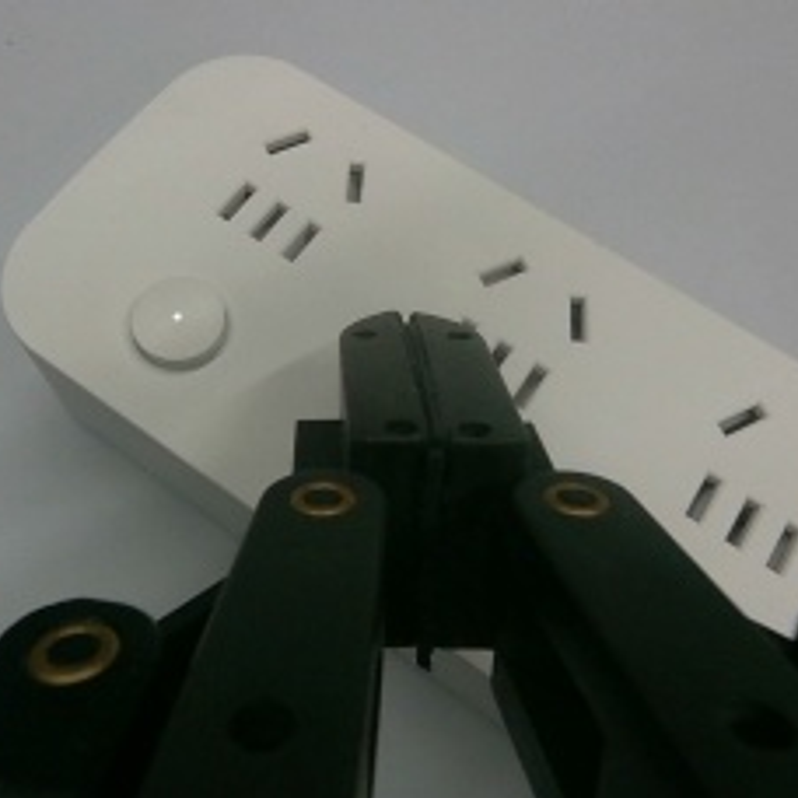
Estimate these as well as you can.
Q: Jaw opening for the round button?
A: approximately 14 mm
